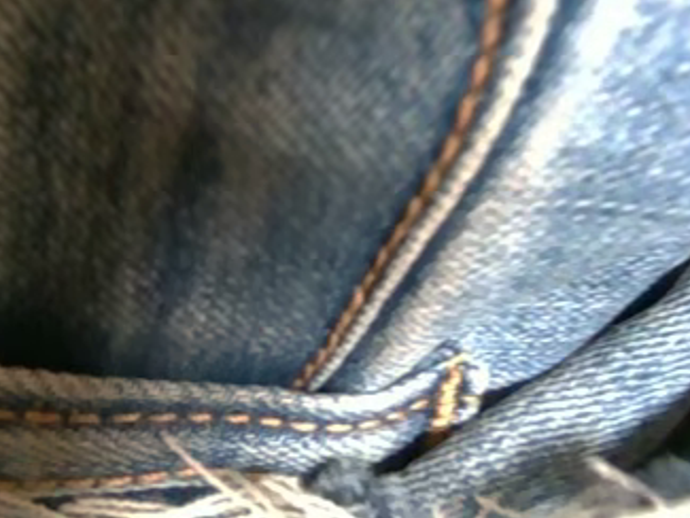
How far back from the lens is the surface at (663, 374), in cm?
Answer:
9 centimetres
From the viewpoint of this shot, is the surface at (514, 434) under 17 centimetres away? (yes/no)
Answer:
yes
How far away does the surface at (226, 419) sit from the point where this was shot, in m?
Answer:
0.08 metres
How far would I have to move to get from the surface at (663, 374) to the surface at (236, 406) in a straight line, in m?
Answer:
0.05 metres
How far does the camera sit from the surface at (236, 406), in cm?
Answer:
8 centimetres
